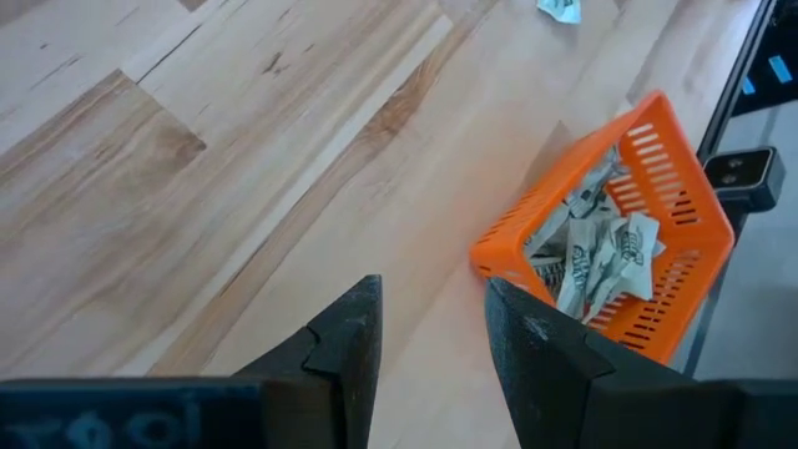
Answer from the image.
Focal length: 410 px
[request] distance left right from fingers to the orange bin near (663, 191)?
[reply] 16.2 centimeters right
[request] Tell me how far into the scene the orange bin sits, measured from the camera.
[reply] Roughly 26.3 centimeters
